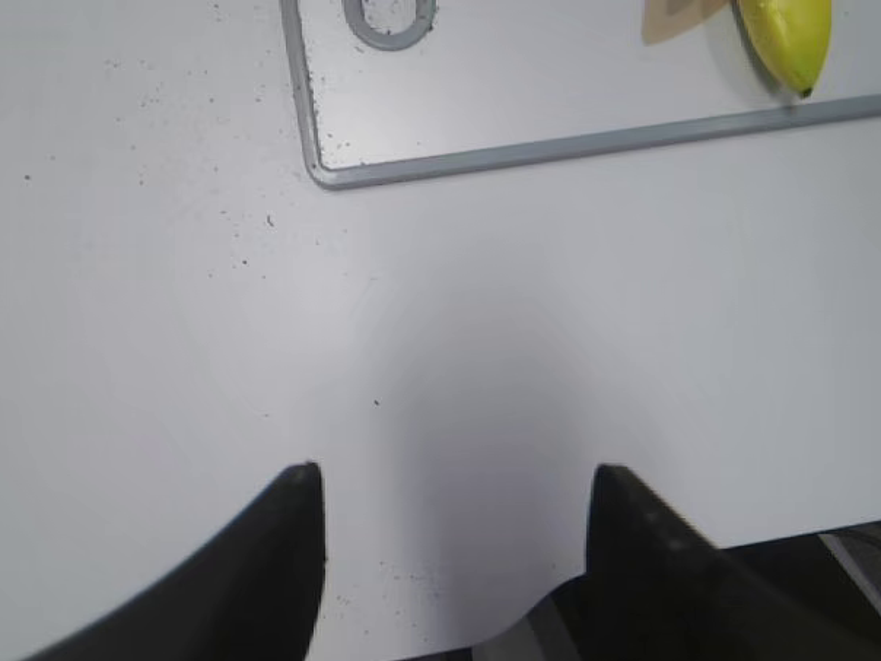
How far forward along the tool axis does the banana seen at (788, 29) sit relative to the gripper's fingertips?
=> The banana seen at (788, 29): 22.2 centimeters.
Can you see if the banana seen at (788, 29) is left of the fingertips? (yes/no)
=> No.
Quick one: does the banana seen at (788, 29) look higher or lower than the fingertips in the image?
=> In the image, the banana seen at (788, 29) appears higher than the fingertips.
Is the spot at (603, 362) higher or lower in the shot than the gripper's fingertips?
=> The spot at (603, 362) is higher in the shot.
